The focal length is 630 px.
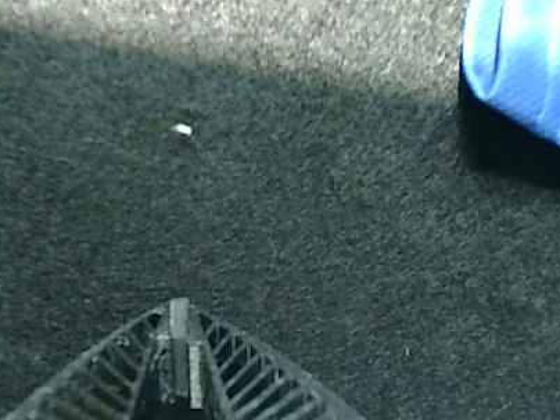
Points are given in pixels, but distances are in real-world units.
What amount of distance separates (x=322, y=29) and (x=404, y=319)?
0.07 m

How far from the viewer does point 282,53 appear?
0.472 ft

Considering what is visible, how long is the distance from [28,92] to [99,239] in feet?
0.12

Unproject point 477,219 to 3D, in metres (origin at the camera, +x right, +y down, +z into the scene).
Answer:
(0.045, 0.002, 0.148)

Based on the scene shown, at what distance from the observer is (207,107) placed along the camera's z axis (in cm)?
14.3

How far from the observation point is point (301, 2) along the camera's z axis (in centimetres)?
14.5

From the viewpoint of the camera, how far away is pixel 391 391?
5.68 inches

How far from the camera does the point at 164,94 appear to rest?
142mm

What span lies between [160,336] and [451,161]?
77 mm

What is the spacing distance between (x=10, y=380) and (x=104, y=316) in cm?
2.5

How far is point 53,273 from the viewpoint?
138 millimetres

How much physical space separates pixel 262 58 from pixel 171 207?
0.04 meters

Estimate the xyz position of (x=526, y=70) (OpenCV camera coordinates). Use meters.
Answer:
(0.052, -0.030, 0.140)

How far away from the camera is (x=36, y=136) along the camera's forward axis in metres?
0.14

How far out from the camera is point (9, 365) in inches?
5.38

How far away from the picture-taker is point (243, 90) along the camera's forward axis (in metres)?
0.14

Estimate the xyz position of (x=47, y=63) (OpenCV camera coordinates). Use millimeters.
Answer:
(-52, -33, 141)

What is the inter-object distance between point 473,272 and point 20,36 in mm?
116
